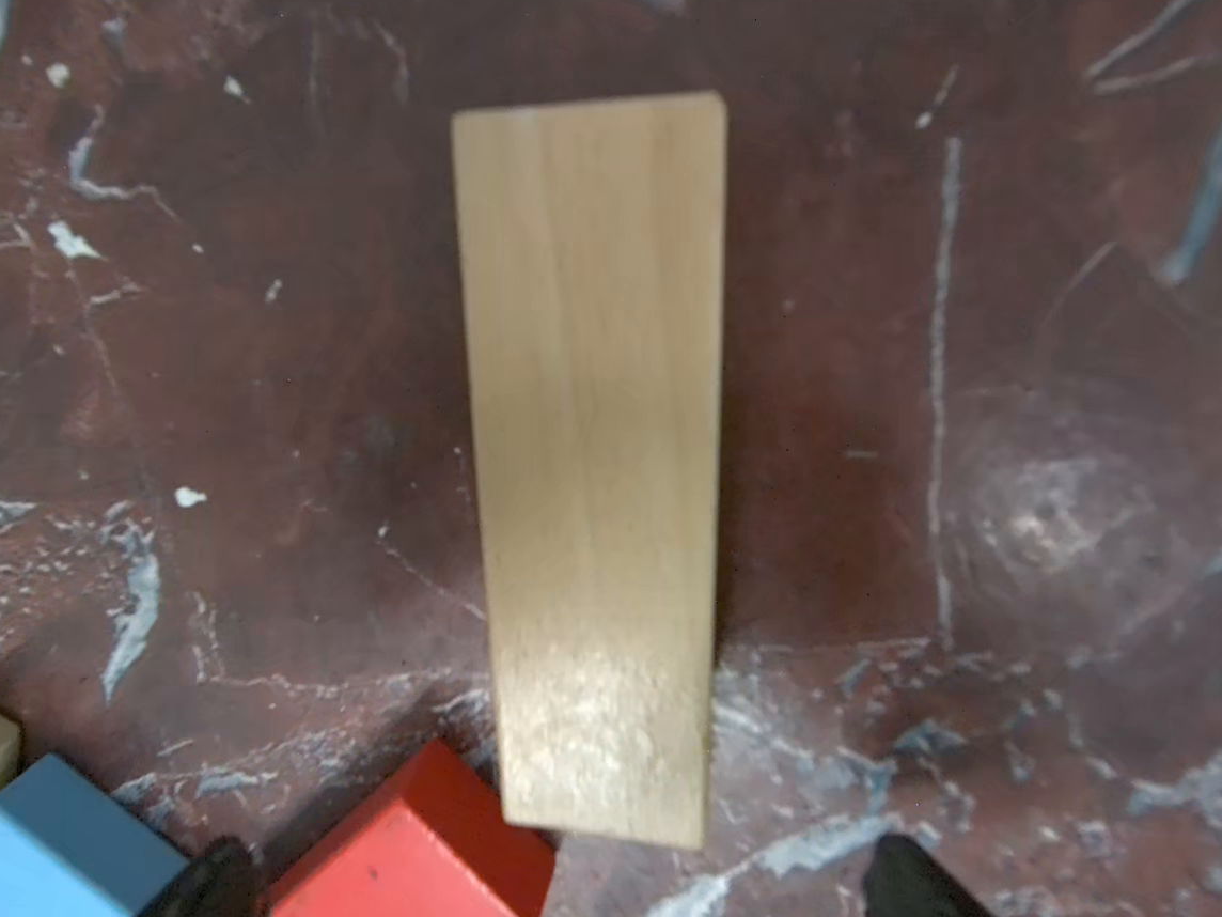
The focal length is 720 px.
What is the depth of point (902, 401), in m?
0.091
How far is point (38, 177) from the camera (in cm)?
10.9
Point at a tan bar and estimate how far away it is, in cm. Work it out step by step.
Location: (597, 463)
Opposite edges: (589, 102), (589, 835)
Size in pixels = 835 − 102 = 733 px
True size ≈ 8.9 cm
Depth = focal length × true size ÷ size in pixels = 720 × 8.9 ÷ 733 = 8.7 cm
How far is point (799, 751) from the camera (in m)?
0.109
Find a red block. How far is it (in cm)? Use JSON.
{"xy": [394, 904], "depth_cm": 11.6}
